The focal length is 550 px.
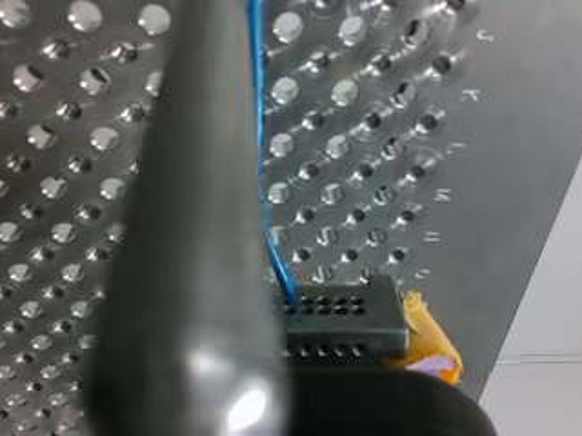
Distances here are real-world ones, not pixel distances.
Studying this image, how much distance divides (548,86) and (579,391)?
1.246 m

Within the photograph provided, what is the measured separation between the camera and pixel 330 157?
0.646 feet

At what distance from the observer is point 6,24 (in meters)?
0.164

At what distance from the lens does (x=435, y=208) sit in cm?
21.3

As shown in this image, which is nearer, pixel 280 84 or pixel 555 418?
pixel 280 84

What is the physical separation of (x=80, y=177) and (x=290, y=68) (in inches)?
3.26

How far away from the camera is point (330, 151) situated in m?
0.196

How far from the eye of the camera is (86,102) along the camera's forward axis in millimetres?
179

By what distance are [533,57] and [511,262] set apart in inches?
3.54

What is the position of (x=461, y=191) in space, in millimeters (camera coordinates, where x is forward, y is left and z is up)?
(210, -65, 10)

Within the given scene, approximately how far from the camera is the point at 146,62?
17.3 cm

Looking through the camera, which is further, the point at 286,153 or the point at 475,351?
the point at 475,351

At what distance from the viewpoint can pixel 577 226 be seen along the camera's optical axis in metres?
1.076

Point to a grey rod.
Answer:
[190,226]

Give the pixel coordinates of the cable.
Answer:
(260, 137)

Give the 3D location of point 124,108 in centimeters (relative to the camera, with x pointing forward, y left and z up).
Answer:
(18.1, 5.4, 3.6)

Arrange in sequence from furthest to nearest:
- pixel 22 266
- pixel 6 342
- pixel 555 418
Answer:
pixel 555 418 → pixel 6 342 → pixel 22 266

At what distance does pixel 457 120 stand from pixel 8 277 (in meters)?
0.181

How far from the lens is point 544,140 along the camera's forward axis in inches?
7.87
